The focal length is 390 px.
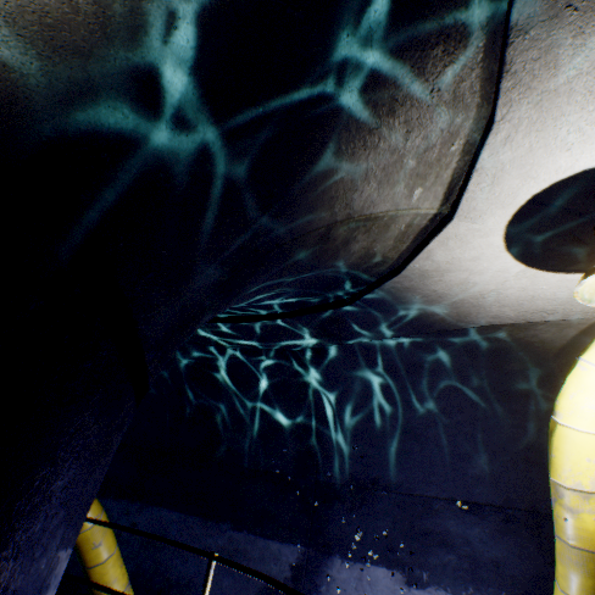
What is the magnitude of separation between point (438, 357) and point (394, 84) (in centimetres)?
349

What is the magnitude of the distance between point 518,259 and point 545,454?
2.68 metres

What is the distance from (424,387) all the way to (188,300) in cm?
383

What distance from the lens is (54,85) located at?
149 centimetres

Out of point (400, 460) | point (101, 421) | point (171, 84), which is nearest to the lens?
point (171, 84)

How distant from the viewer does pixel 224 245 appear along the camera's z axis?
7.38 feet

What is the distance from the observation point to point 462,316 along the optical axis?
4.05 metres

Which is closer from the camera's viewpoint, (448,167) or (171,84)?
(171,84)

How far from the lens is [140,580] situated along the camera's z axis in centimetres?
602

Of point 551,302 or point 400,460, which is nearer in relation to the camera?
point 551,302

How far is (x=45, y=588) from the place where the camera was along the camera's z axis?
168cm

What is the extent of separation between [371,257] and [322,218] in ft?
3.03

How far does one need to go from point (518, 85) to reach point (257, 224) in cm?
151

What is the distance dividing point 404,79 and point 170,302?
1.70m

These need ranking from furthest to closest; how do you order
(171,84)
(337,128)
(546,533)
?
(546,533)
(337,128)
(171,84)

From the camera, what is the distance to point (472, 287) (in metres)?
3.59

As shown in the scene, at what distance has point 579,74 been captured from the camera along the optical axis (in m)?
2.00

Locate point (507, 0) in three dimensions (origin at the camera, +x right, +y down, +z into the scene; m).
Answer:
(0.94, -1.33, 1.88)

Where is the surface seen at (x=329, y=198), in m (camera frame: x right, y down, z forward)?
(0.20, -0.64, 2.57)

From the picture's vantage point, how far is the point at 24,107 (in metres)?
1.46

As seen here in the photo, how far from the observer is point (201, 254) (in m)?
2.13

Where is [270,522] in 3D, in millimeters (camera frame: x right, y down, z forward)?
(-454, 3615, 6083)

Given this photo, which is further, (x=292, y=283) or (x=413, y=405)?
(x=413, y=405)
